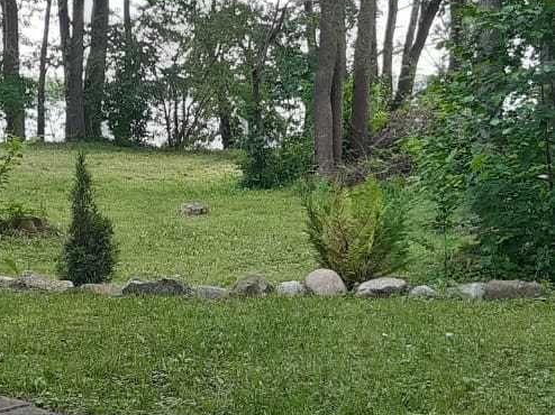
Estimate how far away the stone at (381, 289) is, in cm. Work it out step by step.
Edges: (353, 293), (409, 285)
True size: about 37.7 cm
Size in pixels = sqrt((409 - 353)^2 + (293 - 285)^2) = 57 px
Focal length: about 1050 px
Distance from the camera = focal length * true size / size in pixels = 1050 * 37.7 / 57 = 694.5 cm
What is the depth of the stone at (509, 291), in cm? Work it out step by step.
Edges: (482, 290), (545, 290)
True size: about 39.2 cm
Size in pixels = 545 - 482 = 63 px
Distance from the camera = focal length * true size / size in pixels = 1050 * 39.2 / 63 = 653.3 cm
